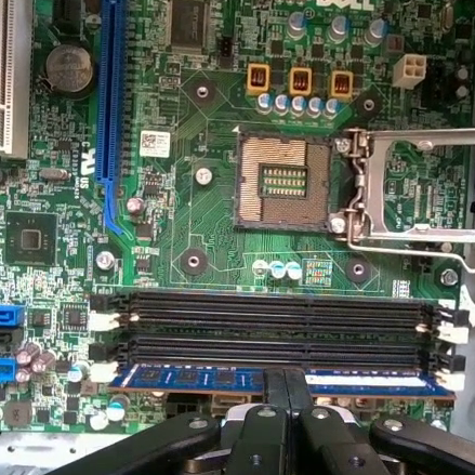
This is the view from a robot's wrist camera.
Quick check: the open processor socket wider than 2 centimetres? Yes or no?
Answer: Yes
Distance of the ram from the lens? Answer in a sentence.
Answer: The distance from the camera to the ram is 17.6 centimetres.
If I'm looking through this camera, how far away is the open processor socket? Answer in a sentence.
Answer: The distance from the camera to the open processor socket comes out to 19.2 centimetres.
